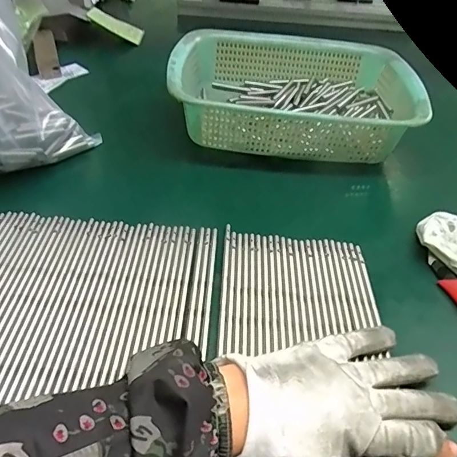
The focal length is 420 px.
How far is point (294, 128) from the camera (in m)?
0.509
